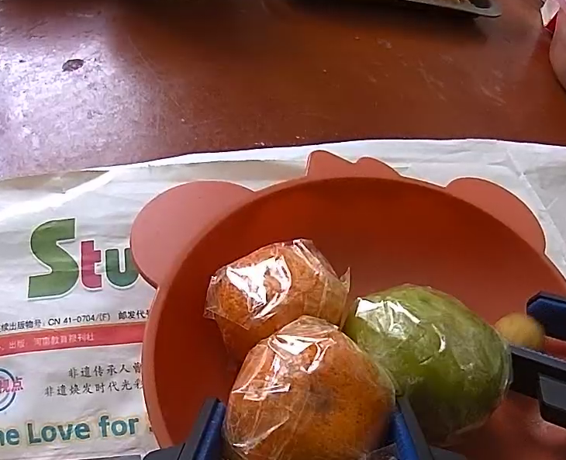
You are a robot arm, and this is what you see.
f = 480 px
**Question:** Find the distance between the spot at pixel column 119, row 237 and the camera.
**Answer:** 0.167 meters.

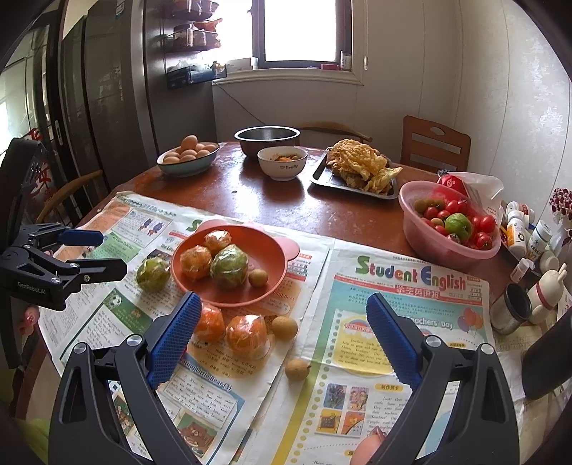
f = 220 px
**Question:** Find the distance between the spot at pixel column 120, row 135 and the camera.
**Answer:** 0.755 meters.

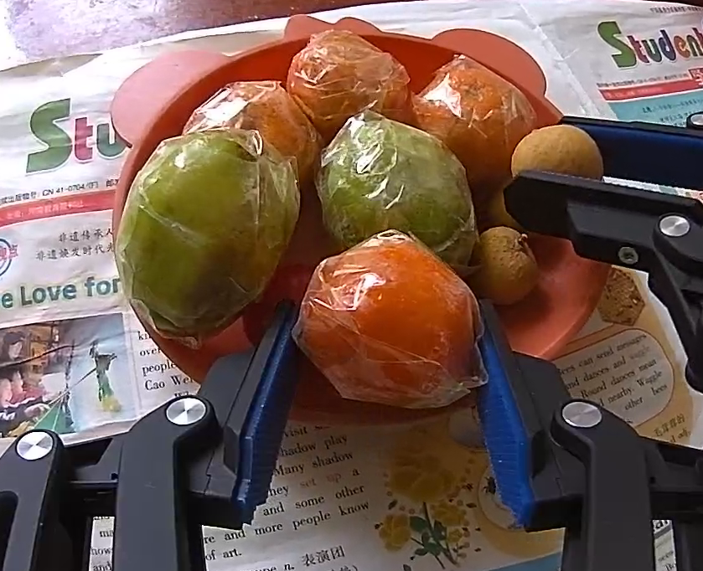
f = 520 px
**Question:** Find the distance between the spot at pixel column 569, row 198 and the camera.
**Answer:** 0.122 meters.

